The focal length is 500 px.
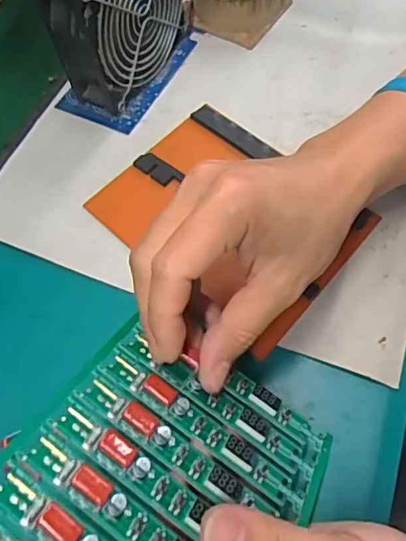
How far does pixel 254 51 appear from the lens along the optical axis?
0.43 meters

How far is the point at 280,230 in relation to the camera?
0.23 m

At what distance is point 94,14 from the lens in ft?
1.06

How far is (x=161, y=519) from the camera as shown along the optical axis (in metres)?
0.22

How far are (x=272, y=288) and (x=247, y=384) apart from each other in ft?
0.20

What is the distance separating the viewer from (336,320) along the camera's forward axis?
1.049 ft

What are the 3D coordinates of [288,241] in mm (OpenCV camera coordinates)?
(41, -15, 238)

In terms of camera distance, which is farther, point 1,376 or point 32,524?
point 1,376

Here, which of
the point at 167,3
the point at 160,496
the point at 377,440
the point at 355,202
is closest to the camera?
the point at 160,496

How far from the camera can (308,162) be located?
0.26 metres

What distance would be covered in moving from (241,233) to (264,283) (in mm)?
33

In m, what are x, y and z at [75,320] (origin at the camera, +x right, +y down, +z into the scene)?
(-0.081, 0.029, 0.339)

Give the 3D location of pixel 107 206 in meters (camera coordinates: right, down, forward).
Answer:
(-0.070, -0.049, 0.373)

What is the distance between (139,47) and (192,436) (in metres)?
0.29

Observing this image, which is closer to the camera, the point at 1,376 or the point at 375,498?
the point at 375,498

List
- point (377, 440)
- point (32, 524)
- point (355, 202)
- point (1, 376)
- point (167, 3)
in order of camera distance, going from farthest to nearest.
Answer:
point (167, 3) > point (1, 376) > point (377, 440) > point (355, 202) > point (32, 524)

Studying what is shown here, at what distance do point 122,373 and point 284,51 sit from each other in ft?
1.05

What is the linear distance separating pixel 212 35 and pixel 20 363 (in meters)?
0.32

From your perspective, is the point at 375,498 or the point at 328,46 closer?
the point at 375,498

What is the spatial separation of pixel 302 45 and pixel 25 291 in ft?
1.02

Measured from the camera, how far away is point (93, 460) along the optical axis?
0.23 m

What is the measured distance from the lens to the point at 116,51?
363 mm

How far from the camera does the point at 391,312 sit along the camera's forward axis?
0.32m
